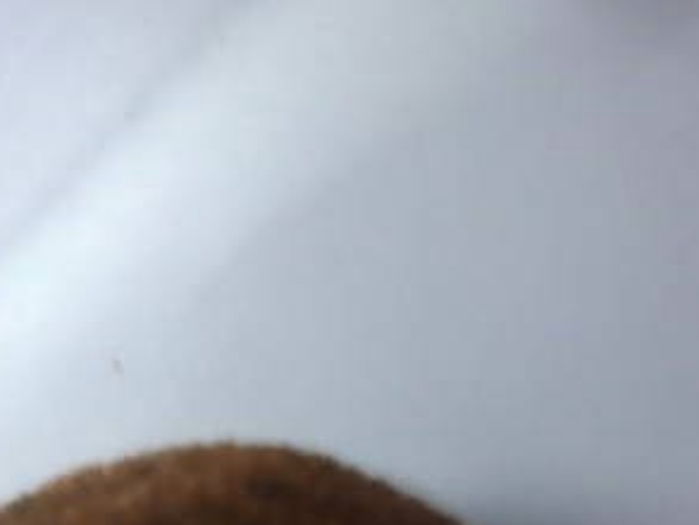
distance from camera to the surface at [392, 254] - 17cm
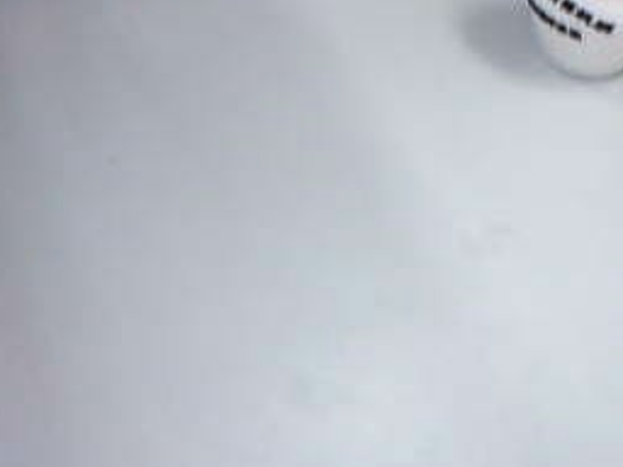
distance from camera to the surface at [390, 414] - 27cm
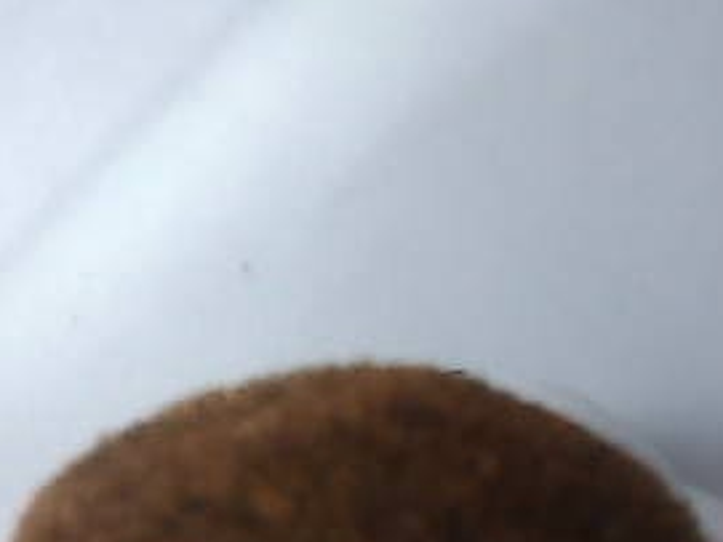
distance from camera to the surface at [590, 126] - 17cm
